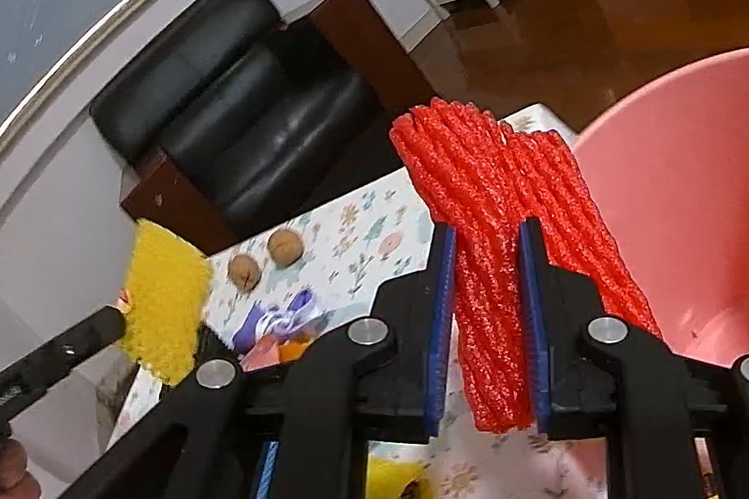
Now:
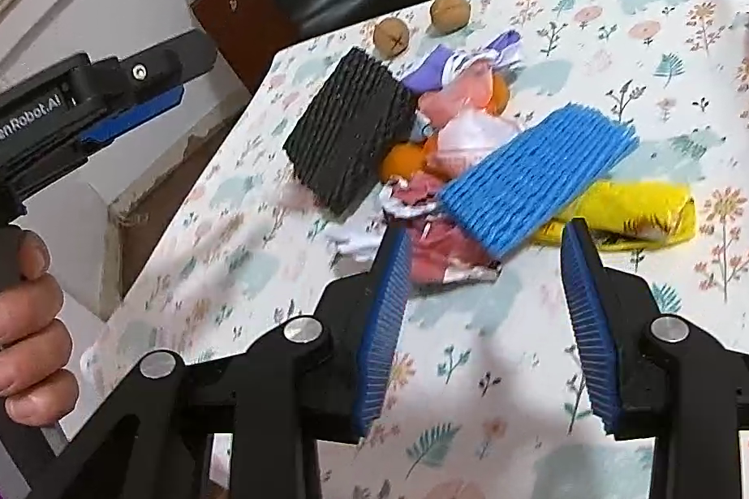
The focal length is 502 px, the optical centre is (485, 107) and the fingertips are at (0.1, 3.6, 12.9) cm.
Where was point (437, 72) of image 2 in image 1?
[252, 333]
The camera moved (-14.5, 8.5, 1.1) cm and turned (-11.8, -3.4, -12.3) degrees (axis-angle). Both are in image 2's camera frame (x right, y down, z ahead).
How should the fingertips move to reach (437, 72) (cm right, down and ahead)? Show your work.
Match in image 1: (252, 333)
Lens distortion: too large to triangulate
Depth by eye ≈ 33.7 cm
Right of the camera = (x − centre x) × depth / focal length = (437 − 485) × 33.7 / 502 = -3.2 cm
Down from the camera = (y − centre y) × depth / focal length = (72 − 107) × 33.7 / 502 = -2.3 cm
From the fingertips = (right, down, depth) − fingertips = (-3.2, -2.3, 33.7) − (0.1, 3.6, 12.9) = (-3.3, -5.9, 20.8) cm
Is that point where the fingertips would close? no
